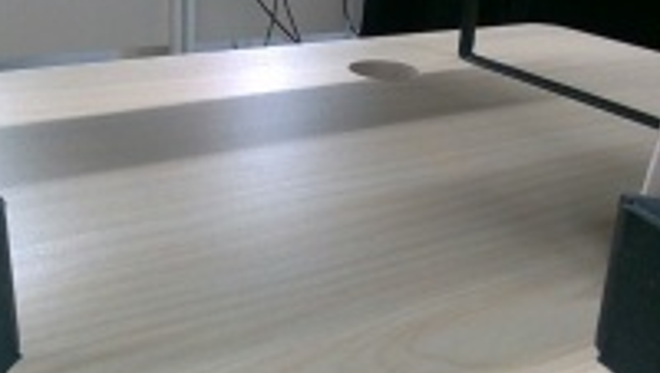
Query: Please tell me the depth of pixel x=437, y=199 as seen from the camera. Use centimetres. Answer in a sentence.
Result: Pixel x=437, y=199 appears at a camera distance of 38.7 cm.
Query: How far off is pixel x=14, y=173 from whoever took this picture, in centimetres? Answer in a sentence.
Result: From where the picture was taken, pixel x=14, y=173 is about 36.8 cm away.
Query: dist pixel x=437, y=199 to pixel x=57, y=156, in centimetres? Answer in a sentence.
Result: A string stretched from pixel x=437, y=199 to pixel x=57, y=156 would measure 21.3 cm.
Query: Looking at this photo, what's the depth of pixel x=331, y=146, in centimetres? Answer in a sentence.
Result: The estimated depth of pixel x=331, y=146 from the camera is 44.6 cm.
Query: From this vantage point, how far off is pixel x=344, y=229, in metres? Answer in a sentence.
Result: The camera is separated from pixel x=344, y=229 by 0.345 m.
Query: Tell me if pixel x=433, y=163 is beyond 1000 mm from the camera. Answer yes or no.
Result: no
